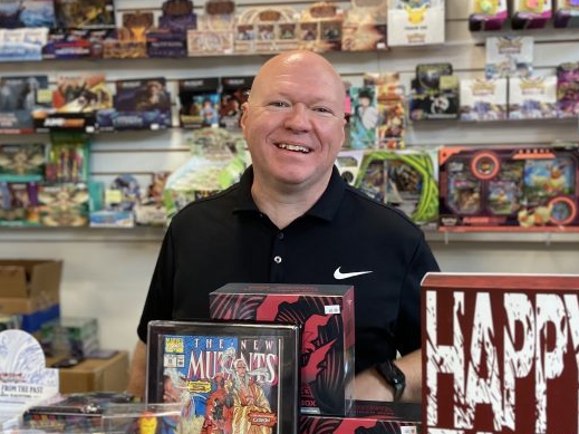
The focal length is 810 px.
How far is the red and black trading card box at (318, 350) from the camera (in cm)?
123.5
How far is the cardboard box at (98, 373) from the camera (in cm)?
353.9
